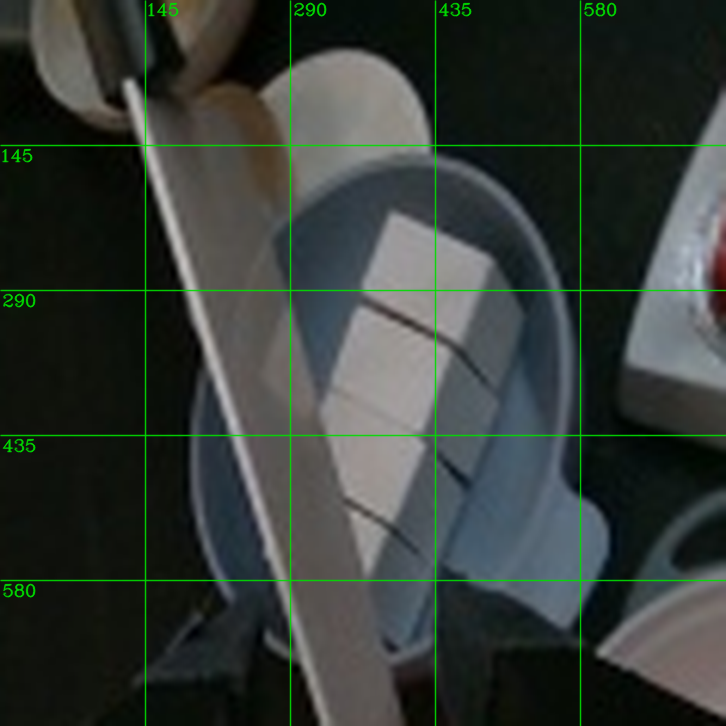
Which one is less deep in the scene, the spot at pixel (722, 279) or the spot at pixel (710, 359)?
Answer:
The spot at pixel (722, 279).
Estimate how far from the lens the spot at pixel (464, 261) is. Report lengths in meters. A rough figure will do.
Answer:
0.28m.
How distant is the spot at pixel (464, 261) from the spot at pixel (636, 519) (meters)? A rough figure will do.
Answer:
0.07m.
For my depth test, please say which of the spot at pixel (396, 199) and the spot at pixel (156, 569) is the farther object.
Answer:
The spot at pixel (156, 569).
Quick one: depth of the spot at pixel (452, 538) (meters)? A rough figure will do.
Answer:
0.29m.
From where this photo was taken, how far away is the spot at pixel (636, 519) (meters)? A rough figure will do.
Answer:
0.27m.
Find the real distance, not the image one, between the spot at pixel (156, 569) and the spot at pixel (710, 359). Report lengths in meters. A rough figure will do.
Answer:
0.20m.
